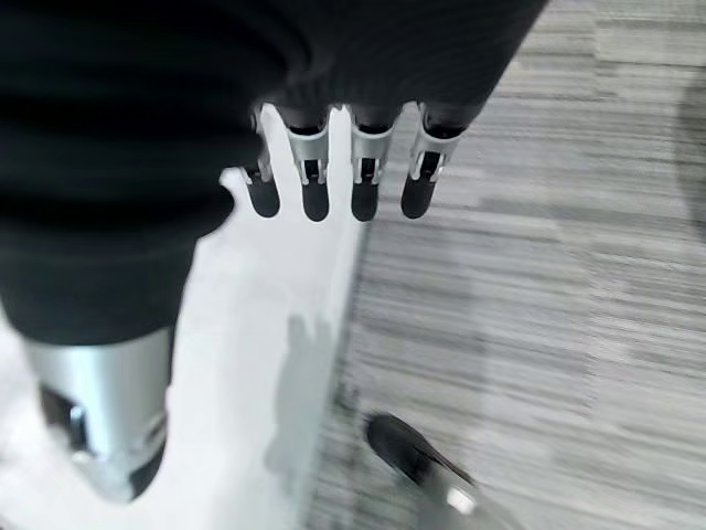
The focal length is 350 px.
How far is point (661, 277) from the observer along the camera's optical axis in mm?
538

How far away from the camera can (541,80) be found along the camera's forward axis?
0.661 metres

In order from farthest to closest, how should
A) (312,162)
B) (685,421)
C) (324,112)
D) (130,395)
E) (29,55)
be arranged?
(685,421) > (312,162) > (324,112) > (130,395) > (29,55)

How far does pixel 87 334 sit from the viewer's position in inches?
2.39

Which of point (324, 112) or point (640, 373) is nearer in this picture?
point (324, 112)

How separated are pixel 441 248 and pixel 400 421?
0.301m

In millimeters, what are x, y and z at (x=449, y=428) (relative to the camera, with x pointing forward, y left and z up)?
(553, -179, -233)

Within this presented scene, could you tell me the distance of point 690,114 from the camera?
590mm

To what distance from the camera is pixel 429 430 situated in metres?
0.560

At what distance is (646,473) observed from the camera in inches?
19.05

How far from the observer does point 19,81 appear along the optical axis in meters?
0.044

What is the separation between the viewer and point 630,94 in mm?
620

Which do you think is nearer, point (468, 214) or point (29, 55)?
point (29, 55)

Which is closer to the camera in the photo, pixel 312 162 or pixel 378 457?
pixel 312 162

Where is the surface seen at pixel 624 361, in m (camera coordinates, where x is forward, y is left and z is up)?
(0.521, -0.431, -0.119)

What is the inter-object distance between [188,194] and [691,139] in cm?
84.4

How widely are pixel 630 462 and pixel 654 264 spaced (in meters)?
0.299

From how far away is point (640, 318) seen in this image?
1.740 ft

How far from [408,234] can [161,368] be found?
0.597 m

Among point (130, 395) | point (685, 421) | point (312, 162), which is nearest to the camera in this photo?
point (130, 395)

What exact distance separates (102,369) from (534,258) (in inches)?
25.22

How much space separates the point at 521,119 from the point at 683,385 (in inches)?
19.75

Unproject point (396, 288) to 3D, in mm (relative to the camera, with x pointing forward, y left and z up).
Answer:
(614, -107, -12)
